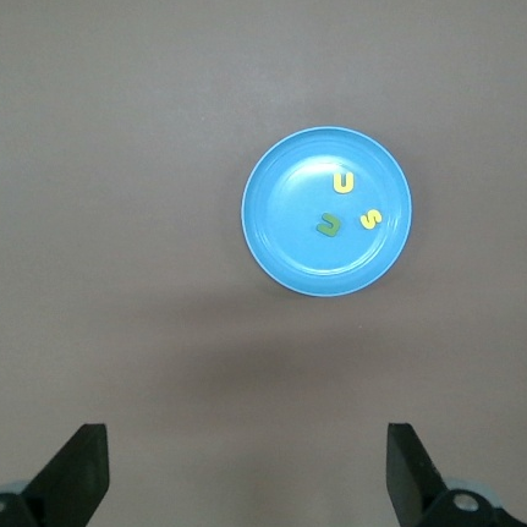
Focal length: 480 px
* **gripper lateral delta to the blue plate at [289, 230]:** right 0.02 m
* **remaining gripper advance to the blue plate at [289, 230]:** 0.41 m
